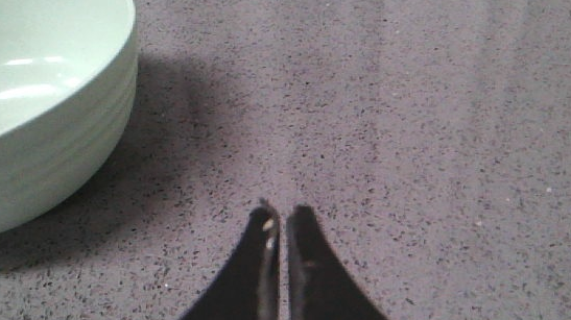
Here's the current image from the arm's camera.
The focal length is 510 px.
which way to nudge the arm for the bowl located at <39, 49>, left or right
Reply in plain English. Left for the bowl located at <39, 49>.
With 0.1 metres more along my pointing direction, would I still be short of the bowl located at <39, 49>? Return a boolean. True
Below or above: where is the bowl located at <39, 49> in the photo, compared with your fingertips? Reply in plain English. In the photo, the bowl located at <39, 49> is above the fingertips.
